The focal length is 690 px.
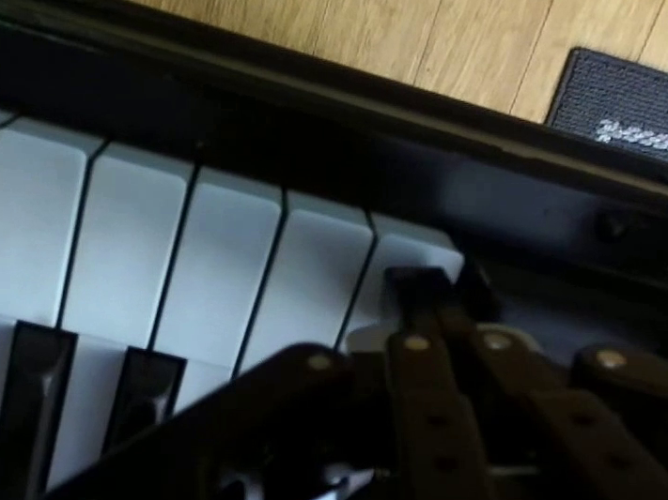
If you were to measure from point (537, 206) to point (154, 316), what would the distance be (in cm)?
10.7

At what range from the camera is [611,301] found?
18.5 cm

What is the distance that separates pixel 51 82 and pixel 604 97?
3.160 feet

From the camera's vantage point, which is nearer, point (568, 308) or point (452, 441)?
point (452, 441)

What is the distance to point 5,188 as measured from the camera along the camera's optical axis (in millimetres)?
158

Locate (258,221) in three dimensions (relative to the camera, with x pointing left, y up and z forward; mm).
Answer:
(19, 7, 168)

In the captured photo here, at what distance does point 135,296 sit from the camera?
6.75 inches

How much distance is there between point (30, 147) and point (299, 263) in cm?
6.9

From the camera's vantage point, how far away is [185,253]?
0.169m

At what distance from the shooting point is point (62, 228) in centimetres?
16.3

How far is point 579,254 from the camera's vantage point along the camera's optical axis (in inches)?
7.82

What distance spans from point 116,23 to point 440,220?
4.15 inches

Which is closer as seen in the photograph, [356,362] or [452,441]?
[452,441]

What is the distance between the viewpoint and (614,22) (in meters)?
0.961

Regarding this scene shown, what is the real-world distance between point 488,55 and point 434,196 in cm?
83.8

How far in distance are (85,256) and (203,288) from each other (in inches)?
1.18

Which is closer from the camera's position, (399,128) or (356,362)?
(356,362)

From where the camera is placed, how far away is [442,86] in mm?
973

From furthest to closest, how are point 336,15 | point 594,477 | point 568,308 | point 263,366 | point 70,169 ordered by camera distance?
1. point 336,15
2. point 568,308
3. point 70,169
4. point 263,366
5. point 594,477

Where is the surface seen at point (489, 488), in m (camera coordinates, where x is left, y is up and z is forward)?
(-0.018, -0.029, 0.085)

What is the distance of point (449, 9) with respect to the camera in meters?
0.939

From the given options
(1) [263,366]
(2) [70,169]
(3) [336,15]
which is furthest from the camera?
(3) [336,15]

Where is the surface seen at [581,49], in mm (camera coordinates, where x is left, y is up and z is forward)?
(-339, 278, 973)
